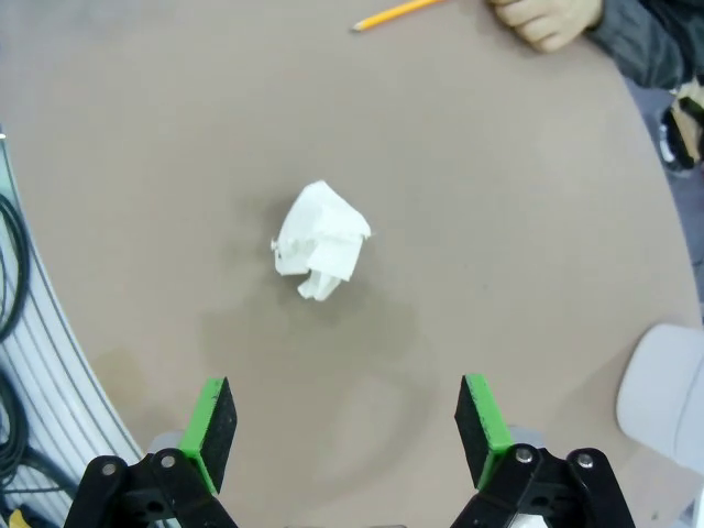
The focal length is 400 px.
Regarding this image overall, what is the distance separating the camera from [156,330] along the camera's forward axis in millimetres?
281

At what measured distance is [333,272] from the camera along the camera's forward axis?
268mm

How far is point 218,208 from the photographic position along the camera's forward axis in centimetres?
28.4

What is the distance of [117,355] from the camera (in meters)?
0.277

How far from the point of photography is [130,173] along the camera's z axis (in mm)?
273

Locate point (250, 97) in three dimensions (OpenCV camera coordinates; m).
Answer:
(-0.080, -0.138, 0.284)

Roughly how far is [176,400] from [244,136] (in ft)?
0.698

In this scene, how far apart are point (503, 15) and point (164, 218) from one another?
1.122 ft

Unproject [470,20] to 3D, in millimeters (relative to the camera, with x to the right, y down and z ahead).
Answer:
(109, -235, 306)

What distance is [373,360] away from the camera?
30.5 cm

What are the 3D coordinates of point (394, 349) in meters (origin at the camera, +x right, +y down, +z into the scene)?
(0.033, 0.058, 0.307)

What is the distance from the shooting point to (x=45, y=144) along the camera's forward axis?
10.19 inches

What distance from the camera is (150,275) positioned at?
0.279 m

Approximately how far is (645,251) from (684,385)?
15.0cm

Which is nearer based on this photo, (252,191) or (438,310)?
(252,191)

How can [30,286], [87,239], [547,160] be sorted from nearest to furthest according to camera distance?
[87,239] < [547,160] < [30,286]

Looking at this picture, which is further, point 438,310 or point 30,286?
point 30,286

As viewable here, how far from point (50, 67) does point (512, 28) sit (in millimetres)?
438

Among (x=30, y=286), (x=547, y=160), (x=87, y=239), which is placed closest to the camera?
(x=87, y=239)

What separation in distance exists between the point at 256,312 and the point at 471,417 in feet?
0.685

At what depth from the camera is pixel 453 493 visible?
32.2 centimetres

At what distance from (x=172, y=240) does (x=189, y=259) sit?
0.80 inches

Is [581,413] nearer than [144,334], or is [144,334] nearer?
[144,334]
